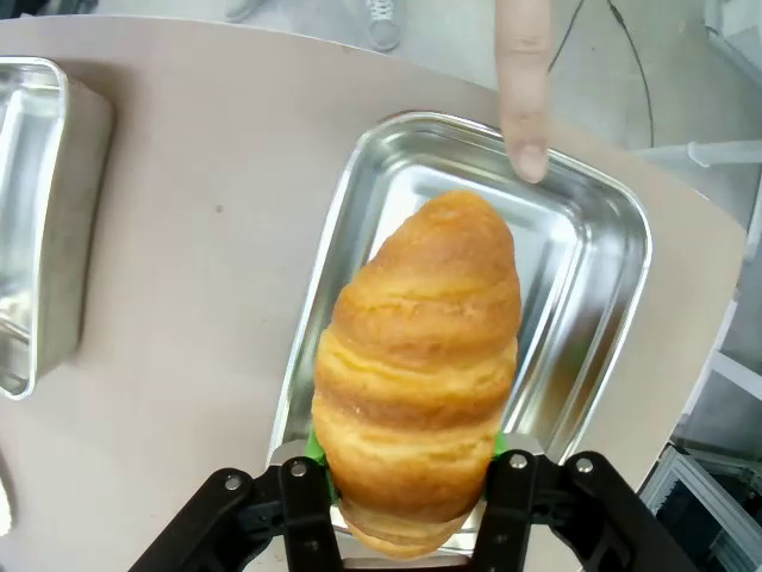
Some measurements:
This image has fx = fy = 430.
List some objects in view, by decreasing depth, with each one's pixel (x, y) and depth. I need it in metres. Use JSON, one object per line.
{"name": "gray shoe", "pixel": [383, 25], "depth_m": 0.912}
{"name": "silver metal tray", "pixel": [29, 185], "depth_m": 0.204}
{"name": "silver metal tray", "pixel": [582, 240], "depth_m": 0.197}

